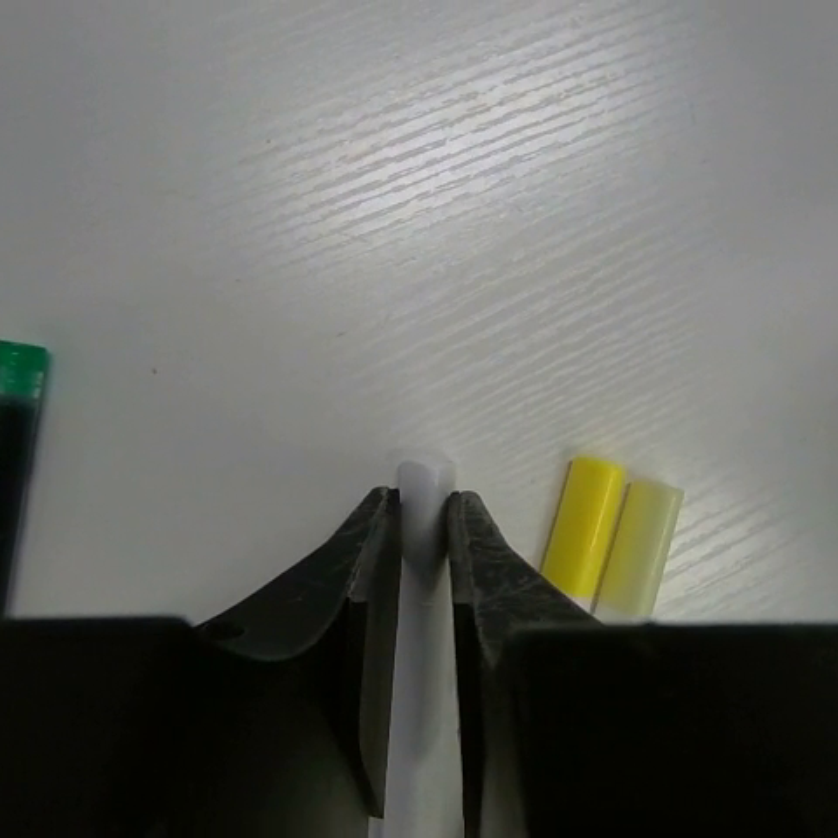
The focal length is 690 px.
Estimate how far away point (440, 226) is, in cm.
15.1
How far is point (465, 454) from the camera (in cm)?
15.4
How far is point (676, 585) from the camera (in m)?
0.16
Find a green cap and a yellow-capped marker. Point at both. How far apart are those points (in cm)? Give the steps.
Green cap: at (18, 365), depth ≈ 13.6 cm
Yellow-capped marker: at (576, 549), depth ≈ 15.4 cm
Difference in the image plane ≈ 12.2 cm
Depth difference = 15.4 − 13.6 = 1.8 cm
Straight-line distance = √(difference in the image plane² + depth difference²) = √(12.2² + 1.8²) = 12.3 cm
